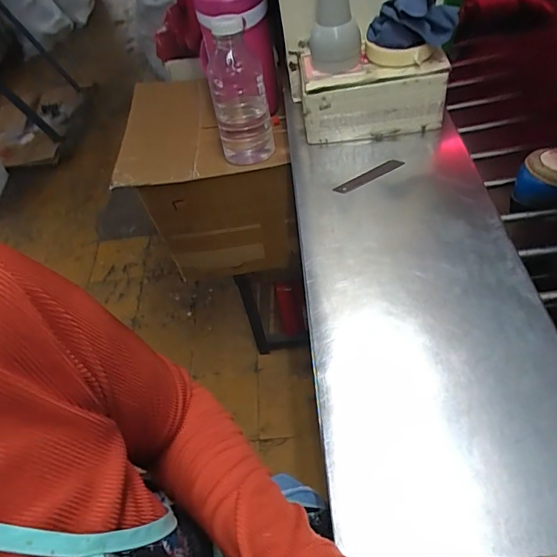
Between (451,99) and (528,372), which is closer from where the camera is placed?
(528,372)

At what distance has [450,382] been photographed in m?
0.424

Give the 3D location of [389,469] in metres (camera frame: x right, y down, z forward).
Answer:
(0.094, 0.162, 0.386)

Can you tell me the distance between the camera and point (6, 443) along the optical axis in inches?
6.92

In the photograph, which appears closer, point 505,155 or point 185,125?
point 505,155

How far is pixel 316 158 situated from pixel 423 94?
174 mm

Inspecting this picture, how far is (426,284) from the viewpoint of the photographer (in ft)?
1.613

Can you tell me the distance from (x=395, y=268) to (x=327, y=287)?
8.0 centimetres

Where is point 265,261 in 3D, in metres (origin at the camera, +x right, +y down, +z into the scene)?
(-0.028, -0.037, 1.002)

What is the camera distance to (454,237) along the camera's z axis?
528mm

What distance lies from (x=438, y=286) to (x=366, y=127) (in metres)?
0.285

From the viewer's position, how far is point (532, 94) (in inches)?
29.78

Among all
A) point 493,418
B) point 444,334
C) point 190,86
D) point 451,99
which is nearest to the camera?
point 493,418

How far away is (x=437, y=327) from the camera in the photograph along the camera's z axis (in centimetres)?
46.2

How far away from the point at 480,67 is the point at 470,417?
0.652 meters

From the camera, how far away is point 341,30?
0.598 m

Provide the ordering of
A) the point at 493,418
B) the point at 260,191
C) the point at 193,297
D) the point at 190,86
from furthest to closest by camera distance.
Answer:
the point at 193,297 → the point at 190,86 → the point at 260,191 → the point at 493,418

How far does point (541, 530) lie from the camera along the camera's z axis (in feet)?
1.127

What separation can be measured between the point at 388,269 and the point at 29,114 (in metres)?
2.272

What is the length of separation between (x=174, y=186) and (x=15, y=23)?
2.169m

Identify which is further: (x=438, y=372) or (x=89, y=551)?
(x=438, y=372)

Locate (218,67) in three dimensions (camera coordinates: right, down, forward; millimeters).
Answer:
(-94, -328, 707)

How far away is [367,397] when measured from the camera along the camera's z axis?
426mm
